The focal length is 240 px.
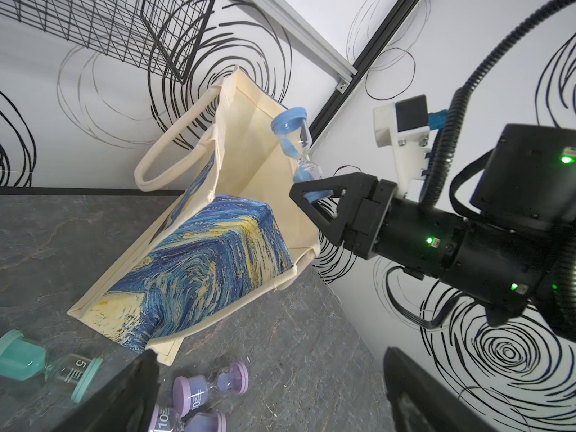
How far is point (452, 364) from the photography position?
1.937 feet

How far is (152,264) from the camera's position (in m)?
0.261

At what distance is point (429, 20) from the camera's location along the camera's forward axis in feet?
1.911

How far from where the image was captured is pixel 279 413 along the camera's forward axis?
15.79 inches

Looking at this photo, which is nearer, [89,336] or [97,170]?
[89,336]

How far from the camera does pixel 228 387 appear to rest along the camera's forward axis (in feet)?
1.201

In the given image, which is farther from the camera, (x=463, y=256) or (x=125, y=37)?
(x=125, y=37)

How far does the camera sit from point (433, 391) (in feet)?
0.233

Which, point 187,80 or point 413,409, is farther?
point 187,80

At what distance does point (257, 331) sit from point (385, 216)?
367mm

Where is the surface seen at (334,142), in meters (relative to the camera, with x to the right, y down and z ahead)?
(0.136, -0.206, 0.739)

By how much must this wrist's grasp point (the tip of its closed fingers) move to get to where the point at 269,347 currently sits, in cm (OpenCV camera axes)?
(-3.1, 19.0, 37.6)

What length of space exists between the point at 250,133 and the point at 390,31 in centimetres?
43.9

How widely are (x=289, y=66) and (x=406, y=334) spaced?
2.251 feet

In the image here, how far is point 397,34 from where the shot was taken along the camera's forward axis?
24.48 inches

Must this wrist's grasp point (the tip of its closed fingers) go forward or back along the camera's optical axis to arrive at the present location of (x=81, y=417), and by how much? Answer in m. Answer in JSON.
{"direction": "back", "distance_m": 0.037}

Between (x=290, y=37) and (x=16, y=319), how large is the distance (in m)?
0.622

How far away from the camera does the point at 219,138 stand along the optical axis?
263 millimetres

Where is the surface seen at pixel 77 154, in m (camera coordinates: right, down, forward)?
(-0.391, -0.106, 0.418)

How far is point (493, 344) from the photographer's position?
54.5cm

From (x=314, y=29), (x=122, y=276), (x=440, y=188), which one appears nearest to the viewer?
(x=440, y=188)

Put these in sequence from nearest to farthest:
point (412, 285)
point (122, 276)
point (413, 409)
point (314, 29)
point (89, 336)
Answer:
point (413, 409) < point (122, 276) < point (89, 336) < point (314, 29) < point (412, 285)

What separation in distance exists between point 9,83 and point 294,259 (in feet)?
1.478

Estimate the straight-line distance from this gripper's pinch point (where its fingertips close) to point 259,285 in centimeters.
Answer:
15.1

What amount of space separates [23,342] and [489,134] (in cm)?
81.9

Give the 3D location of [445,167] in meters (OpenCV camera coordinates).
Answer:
(0.112, -0.033, 0.183)

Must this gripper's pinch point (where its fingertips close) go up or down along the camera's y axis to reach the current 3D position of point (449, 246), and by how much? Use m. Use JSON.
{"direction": "up", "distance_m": 0.028}
